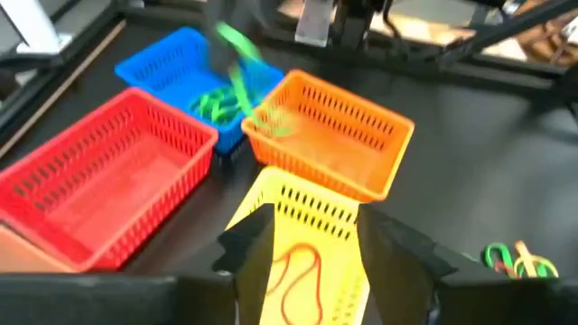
**Question:** What distance is the blue basket located at <167, 70> from the camera at (cm)?
**Answer:** 37.0 centimeters

**Question:** Tell the distance of the fingers tips to the tan-orange plastic basket located at <340, 143>. I need it in cm.
**Answer:** 25.7 centimeters

**Question:** What's the left-right separation from the fingertips to the blue basket located at <167, 70> (cm)?
**Answer:** Left: 16.9 centimeters

**Question:** fingertips to the yellow basket located at <316, 212>, forward component along the approach axis only (cm)?
**Answer:** 14.3 centimeters

**Question:** Sideways, where's the red basket located at <93, 190> compared to the fingertips (cm)?
**Answer:** Left: 20.6 centimeters

